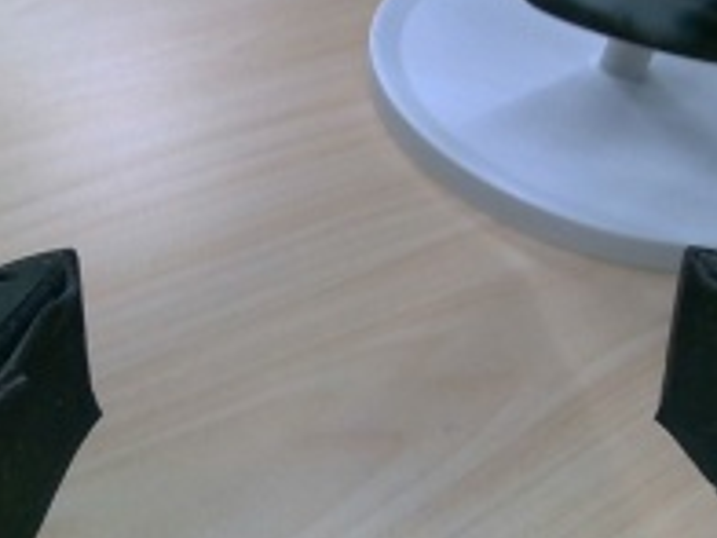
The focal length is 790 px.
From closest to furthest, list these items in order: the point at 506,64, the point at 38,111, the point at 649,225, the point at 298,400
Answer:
the point at 298,400 → the point at 649,225 → the point at 38,111 → the point at 506,64

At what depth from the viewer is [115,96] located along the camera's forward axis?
0.29 meters

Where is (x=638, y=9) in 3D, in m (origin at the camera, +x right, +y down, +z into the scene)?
(0.086, -0.080, 0.248)

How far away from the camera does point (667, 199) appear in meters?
0.27

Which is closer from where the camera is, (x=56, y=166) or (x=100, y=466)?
(x=100, y=466)

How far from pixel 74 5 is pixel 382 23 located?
0.14 meters

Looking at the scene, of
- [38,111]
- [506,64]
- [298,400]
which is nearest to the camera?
[298,400]

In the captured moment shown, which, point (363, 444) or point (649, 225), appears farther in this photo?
point (649, 225)

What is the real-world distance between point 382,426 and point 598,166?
129 millimetres

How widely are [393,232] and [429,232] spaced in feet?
0.04

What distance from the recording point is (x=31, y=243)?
0.24 meters

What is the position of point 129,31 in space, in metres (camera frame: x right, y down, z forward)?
(-0.097, -0.101, 0.326)

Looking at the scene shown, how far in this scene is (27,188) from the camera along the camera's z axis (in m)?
0.26

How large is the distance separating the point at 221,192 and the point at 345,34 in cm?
11.4

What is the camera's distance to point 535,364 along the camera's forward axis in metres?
0.23

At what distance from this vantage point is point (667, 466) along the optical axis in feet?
0.71

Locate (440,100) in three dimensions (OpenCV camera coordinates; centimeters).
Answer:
(3.0, -6.3, 29.8)

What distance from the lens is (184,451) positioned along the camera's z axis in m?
0.20

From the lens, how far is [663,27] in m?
0.25

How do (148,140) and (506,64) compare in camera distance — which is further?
(506,64)

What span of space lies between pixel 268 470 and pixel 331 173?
116 millimetres

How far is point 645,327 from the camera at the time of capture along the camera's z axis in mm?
248

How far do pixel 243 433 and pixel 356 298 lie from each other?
5.8 centimetres
